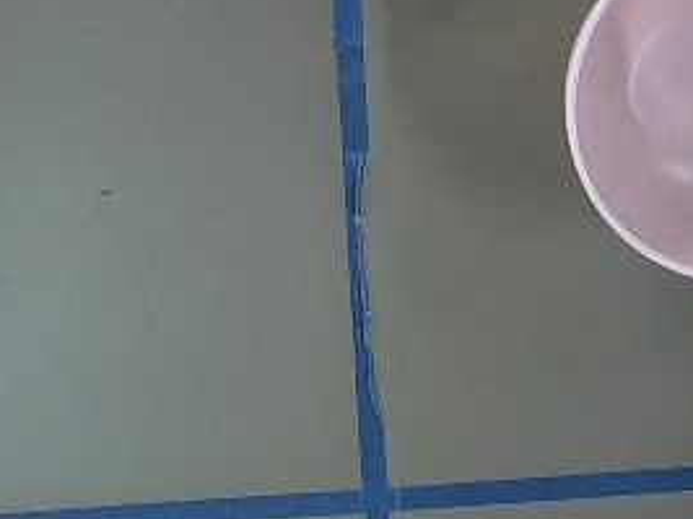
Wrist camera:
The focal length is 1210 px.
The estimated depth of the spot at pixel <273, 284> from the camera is 0.449 meters.
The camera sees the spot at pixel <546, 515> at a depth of 0.478 meters.
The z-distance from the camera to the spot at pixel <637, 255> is 0.454 meters.
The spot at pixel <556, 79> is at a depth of 0.436 meters.
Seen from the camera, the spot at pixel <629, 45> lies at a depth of 0.428 meters.
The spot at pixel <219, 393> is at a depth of 0.458 meters.
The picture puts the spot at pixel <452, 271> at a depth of 0.451 meters.
